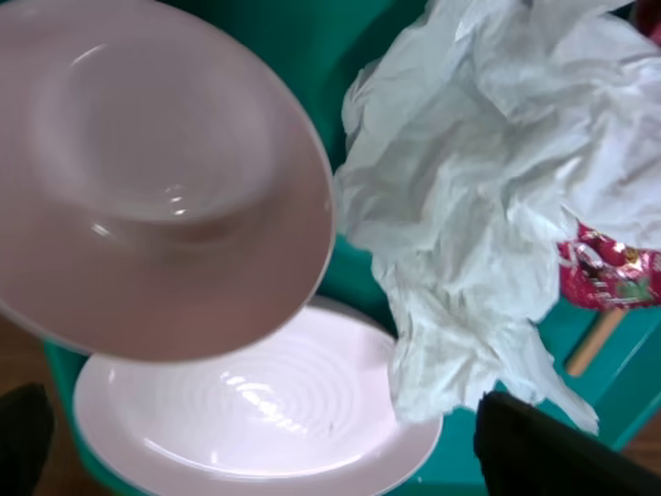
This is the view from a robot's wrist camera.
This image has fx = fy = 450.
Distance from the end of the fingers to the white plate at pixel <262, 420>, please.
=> about 18.2 centimeters
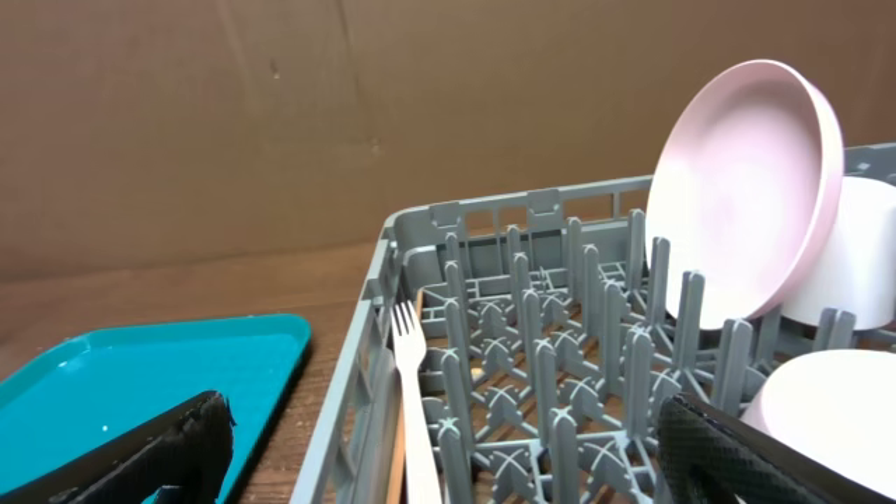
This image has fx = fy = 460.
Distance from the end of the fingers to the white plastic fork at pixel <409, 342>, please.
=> about 24.6 centimeters
